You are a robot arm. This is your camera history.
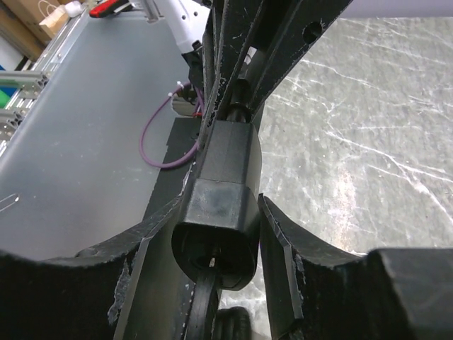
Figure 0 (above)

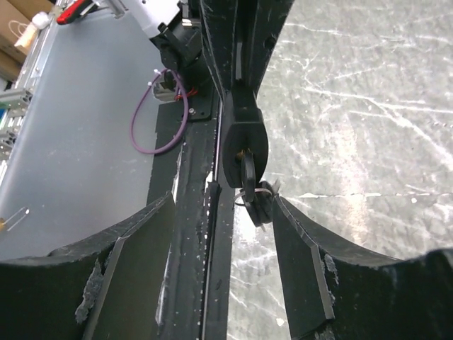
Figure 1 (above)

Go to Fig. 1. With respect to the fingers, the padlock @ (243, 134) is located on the right.
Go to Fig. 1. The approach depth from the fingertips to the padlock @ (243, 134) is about 0.041 m.
